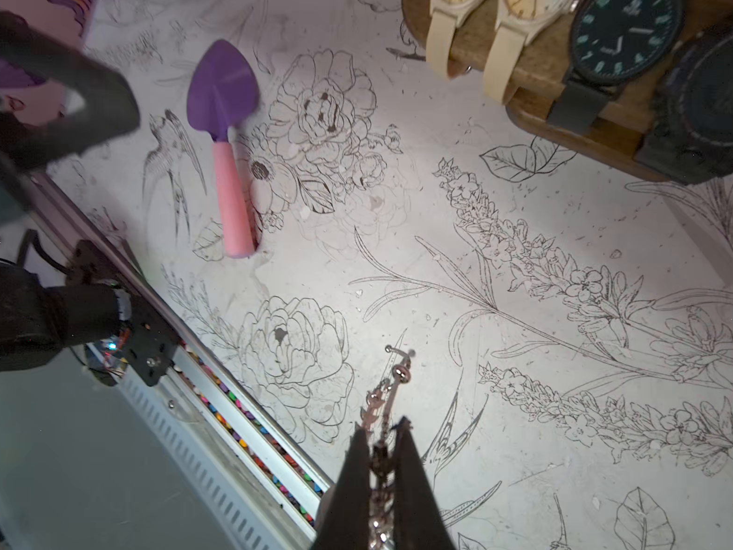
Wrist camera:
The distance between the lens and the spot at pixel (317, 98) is 11.4 inches.
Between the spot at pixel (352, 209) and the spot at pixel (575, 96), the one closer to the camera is the spot at pixel (575, 96).
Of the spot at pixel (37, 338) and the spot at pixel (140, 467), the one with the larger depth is the spot at pixel (140, 467).
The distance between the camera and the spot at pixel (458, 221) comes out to 9.6 inches.
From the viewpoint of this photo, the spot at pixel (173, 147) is 14.3 inches away.
